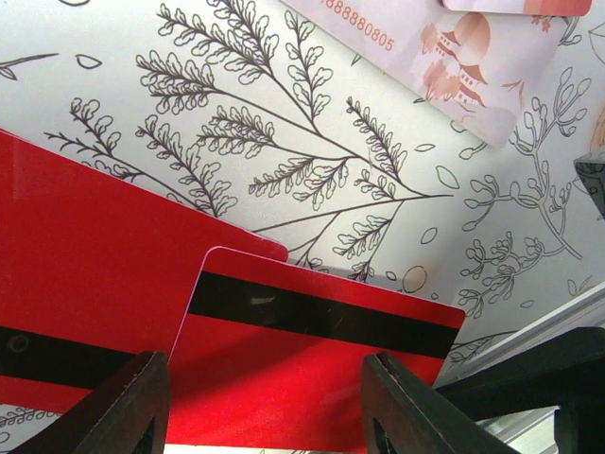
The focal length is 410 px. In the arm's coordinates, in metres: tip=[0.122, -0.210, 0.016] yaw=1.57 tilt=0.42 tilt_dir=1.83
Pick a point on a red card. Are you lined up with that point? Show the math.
Red card: pixel (28, 259)
Going straight down, the gripper lands at: (252, 350)
Gap right in the picture ≈ -0.045 m
Gap up in the picture ≈ 0.033 m
Picture right, in the arm's axes = (cos(yaw), sin(yaw)) = (cos(1.57), sin(1.57)) = (0.001, 1.000)
Picture up, in the arm's axes = (-sin(yaw), cos(yaw)) = (-1.000, 0.001)
Move = gap right · picture right + gap up · picture up = -0.045 · (0.001, 1.000) + 0.033 · (-1.000, 0.001) = (-0.033, -0.045) m
Target = tip + move = (0.122, -0.210) + (-0.033, -0.045) = (0.089, -0.255) m
Length of the move = √((-0.033)² + (-0.045)²) = 0.056 m
Lined up (within 0.02 m)? 0.056 ≥ 0.02, so no
